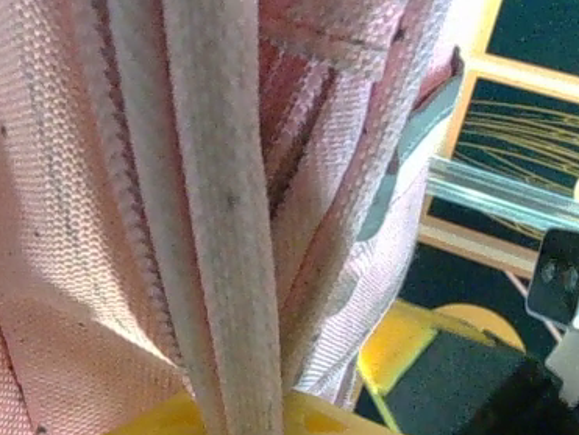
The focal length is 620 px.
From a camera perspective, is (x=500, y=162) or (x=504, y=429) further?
(x=500, y=162)

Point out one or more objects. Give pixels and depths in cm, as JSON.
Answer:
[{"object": "pale seam strip", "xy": [205, 134], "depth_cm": 6.4}]

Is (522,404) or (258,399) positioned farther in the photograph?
(522,404)

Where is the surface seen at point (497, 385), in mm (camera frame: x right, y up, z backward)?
(79, -64, -246)

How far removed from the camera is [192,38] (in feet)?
0.200

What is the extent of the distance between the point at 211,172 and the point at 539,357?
889mm

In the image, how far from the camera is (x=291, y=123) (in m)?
0.076

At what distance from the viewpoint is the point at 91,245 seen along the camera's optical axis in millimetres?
85

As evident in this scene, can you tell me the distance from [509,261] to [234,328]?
90.3 centimetres

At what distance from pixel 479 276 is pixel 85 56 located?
0.896 meters

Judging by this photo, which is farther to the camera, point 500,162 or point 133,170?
point 500,162

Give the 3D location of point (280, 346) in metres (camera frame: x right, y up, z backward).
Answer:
(-0.001, -0.017, -0.084)

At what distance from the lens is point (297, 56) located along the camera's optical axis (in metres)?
0.074

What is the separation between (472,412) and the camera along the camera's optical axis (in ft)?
0.805

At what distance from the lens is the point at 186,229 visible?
0.070 metres

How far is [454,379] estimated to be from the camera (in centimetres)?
24.3

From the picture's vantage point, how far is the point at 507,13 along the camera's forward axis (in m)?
0.636

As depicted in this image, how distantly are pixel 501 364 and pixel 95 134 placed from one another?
21.1 cm
